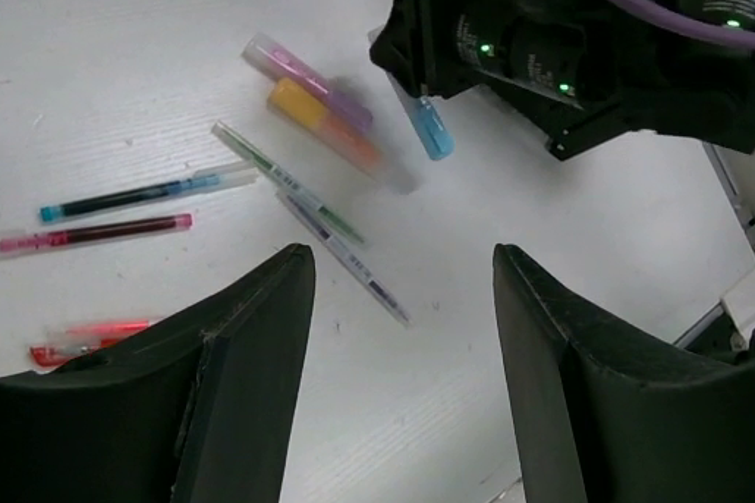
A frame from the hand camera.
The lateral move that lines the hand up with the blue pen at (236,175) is 133mm left.
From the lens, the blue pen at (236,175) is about 426mm away.
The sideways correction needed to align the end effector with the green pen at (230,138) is 139mm left.
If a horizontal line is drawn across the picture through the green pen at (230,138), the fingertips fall below it.
